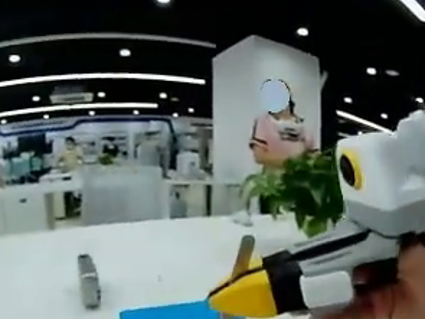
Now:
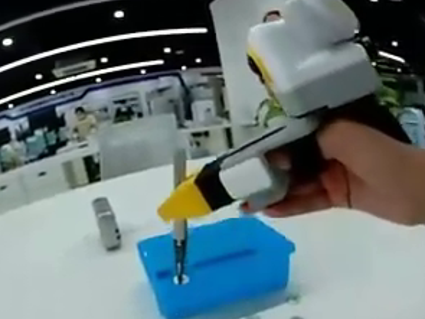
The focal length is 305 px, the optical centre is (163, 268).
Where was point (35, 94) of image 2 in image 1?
[29, 115]
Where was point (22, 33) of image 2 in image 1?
[30, 53]
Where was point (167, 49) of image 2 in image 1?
[163, 95]
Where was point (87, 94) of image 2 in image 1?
[78, 125]
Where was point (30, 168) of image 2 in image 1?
[12, 191]
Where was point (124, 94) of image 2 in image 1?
[114, 132]
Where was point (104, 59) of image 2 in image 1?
[101, 94]
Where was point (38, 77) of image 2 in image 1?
[35, 99]
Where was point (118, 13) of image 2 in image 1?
[125, 51]
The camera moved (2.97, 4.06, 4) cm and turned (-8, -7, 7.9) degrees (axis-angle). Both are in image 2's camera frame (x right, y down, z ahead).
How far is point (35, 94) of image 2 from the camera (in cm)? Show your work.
Match in image 1: (29, 115)
Lens distortion: too large to triangulate
Depth by eye ≈ 452.2 cm
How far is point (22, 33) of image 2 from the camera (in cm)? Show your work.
Match in image 1: (30, 53)
Lens distortion: too large to triangulate
Depth by eye ≈ 274.3 cm
